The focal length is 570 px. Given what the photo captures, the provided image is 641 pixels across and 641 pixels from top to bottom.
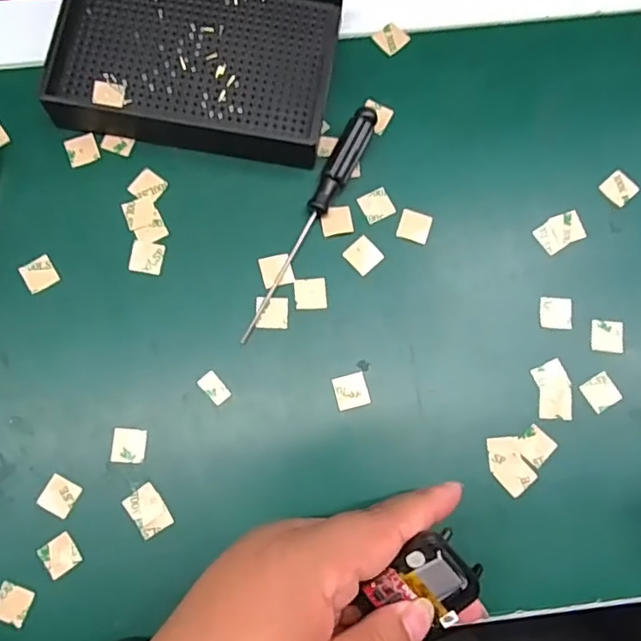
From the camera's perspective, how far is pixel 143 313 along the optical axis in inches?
10.82

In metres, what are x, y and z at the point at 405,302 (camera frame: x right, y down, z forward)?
(0.042, -0.008, 0.283)

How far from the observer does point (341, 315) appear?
0.280 meters

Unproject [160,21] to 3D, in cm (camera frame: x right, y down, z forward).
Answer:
(-8.2, -15.3, 29.4)

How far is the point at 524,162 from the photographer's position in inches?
11.96

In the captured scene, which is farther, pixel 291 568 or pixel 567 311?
pixel 567 311

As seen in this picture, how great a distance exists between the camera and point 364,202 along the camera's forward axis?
29.2cm

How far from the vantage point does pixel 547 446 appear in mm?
269

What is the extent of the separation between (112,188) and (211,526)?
0.174m

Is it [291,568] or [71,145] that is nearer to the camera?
[291,568]

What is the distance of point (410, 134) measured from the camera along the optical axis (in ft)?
0.989

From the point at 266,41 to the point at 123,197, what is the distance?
10.8 cm

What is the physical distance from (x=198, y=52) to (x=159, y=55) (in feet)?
0.064

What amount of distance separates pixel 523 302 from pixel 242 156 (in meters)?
0.161

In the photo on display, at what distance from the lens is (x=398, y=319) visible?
0.281 meters

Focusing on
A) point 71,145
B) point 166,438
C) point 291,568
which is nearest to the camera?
point 291,568

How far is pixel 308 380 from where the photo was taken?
10.70 inches

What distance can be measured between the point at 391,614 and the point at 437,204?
0.193m

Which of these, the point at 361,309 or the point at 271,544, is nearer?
the point at 271,544

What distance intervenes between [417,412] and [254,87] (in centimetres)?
18.1

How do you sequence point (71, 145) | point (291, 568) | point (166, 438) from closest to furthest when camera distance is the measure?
point (291, 568) → point (166, 438) → point (71, 145)

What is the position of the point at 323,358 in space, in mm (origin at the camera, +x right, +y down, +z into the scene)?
(1, 19, 274)

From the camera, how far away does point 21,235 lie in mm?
282
